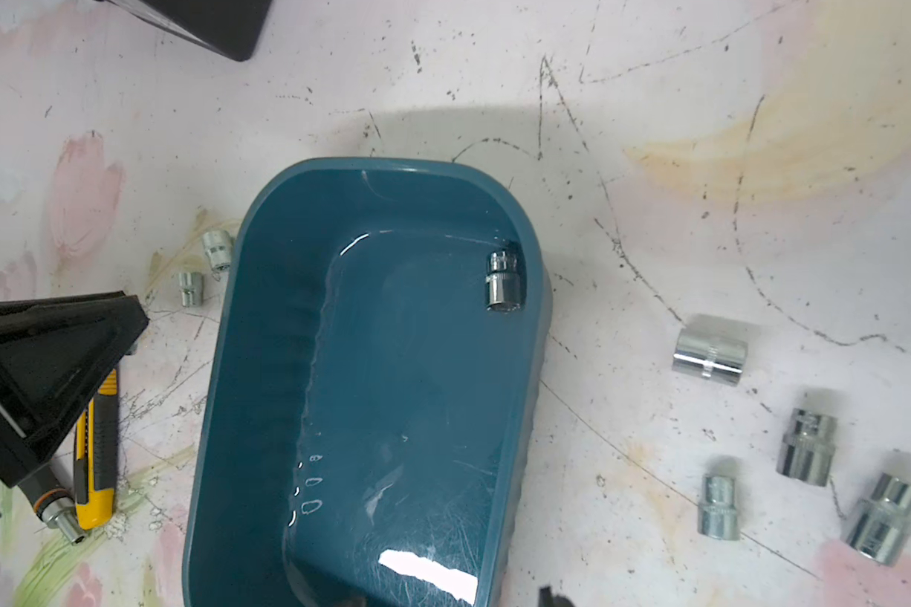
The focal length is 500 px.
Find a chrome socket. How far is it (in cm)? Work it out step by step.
Pixel: (880, 521)
Opposite edges: (864, 555), (903, 480)
Apparent size = √((903 - 864)² + (555 - 480)²) = 85 px
Physical size ≈ 2.9 cm
Distance = focal length · physical size / apparent size = 500 · 2.9 / 85 = 17.1 cm
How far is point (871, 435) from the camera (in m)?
0.194
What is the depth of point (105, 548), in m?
0.402
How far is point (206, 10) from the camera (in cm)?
31.3
